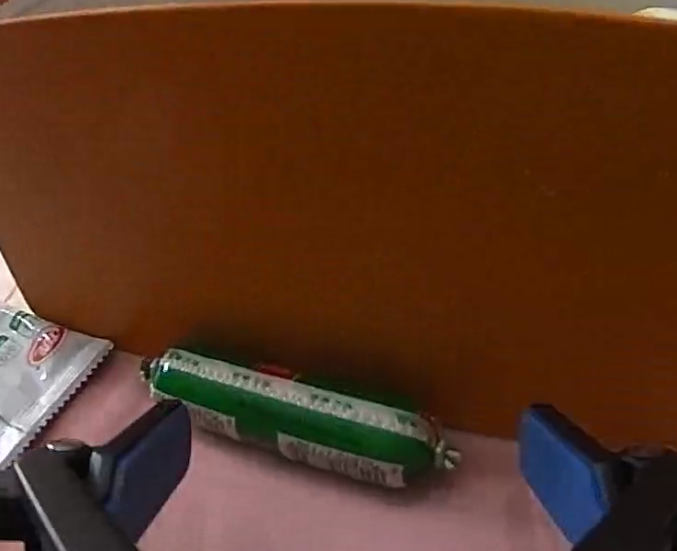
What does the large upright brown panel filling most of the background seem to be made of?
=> It seems to be made of wood or a wood-like board.
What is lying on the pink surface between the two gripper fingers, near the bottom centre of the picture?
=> A green-wrapped sausage
In the actual world, the green sausage stick at (300, 418) is how far from the point at (506, 200)? Round it. Write numbers in words.
=> Eight centimetres.
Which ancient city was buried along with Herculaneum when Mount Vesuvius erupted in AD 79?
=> Pompeii
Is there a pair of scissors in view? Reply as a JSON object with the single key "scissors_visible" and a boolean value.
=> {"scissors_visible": false}
